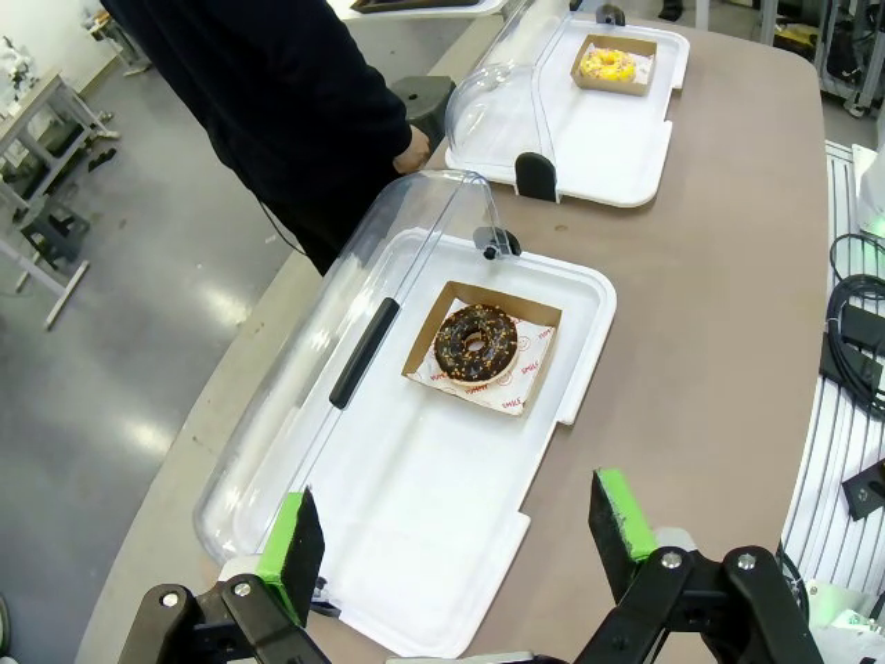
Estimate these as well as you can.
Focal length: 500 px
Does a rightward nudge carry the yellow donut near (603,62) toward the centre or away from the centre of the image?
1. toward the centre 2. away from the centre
2
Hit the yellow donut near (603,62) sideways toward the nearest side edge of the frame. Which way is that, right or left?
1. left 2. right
2
